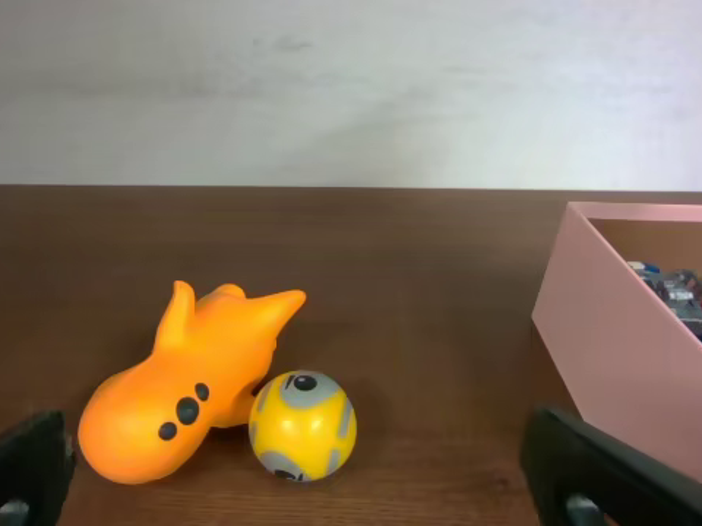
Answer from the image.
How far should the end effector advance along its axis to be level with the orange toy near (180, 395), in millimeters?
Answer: 119
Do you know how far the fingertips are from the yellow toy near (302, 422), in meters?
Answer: 0.15
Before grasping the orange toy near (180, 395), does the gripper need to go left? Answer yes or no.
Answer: yes
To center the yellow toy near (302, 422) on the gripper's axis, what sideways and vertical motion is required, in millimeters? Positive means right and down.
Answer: (1, 105)
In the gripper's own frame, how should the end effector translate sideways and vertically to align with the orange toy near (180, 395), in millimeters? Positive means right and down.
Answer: (-61, 96)
